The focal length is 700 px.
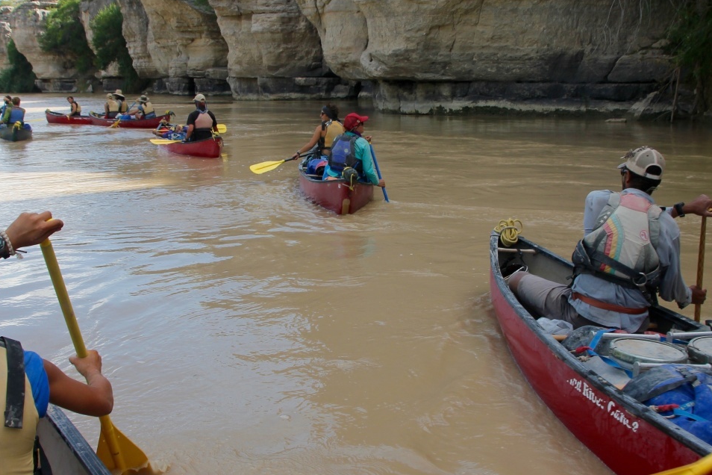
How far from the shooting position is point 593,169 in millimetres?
10798

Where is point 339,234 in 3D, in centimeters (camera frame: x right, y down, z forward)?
(-17, -3, 770)

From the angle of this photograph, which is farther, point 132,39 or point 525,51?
point 132,39

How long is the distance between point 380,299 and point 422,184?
487cm

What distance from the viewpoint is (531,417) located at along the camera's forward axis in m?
3.86

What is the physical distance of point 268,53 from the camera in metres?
27.8

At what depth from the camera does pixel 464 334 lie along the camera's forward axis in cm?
495

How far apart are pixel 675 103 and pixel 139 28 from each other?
93.9 feet

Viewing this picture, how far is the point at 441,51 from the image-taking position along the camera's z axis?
18.5 metres

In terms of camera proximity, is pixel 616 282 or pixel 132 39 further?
pixel 132 39

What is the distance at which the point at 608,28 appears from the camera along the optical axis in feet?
56.1

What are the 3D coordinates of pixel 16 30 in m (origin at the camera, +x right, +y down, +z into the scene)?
(-22.51, -13.77, 46.70)

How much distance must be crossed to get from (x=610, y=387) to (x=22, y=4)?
52.2 m

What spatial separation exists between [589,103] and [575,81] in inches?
27.4

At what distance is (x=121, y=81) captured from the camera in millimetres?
41988

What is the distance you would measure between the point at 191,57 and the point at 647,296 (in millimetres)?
33300

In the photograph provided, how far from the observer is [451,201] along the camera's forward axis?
910 cm

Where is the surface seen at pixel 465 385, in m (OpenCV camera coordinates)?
(0.66, 0.88, 4.23)

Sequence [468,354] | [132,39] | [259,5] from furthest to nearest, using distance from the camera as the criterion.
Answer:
[132,39]
[259,5]
[468,354]

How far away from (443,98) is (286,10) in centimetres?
978

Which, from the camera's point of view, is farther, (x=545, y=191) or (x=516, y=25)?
(x=516, y=25)

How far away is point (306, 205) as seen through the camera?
30.5 feet

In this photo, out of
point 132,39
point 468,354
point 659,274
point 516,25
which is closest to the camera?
point 659,274
